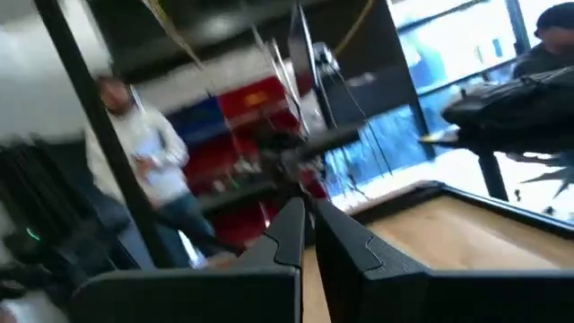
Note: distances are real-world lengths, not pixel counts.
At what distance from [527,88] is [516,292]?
1.322 meters

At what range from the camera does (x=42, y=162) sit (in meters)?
2.696

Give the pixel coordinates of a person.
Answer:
(147, 157)

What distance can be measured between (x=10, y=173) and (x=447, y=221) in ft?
11.629

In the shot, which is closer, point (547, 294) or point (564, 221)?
point (547, 294)

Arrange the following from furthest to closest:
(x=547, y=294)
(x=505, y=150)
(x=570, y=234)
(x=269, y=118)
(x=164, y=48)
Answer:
(x=164, y=48), (x=269, y=118), (x=505, y=150), (x=570, y=234), (x=547, y=294)

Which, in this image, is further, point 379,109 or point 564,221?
point 379,109

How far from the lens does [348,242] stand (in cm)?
7.0

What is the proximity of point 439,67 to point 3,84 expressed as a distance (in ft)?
13.374

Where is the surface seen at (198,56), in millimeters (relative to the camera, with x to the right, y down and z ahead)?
(-723, -857, 2343)

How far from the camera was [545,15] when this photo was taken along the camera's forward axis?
147.5 centimetres

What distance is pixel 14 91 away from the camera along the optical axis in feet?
8.588

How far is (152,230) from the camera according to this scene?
0.691 metres

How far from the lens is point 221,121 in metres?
1.283

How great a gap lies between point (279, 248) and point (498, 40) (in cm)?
365.8

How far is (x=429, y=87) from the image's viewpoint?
111.79 inches

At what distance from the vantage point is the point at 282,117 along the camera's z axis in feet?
4.447

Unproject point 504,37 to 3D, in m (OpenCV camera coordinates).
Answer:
(2.130, -1.229, 2.813)
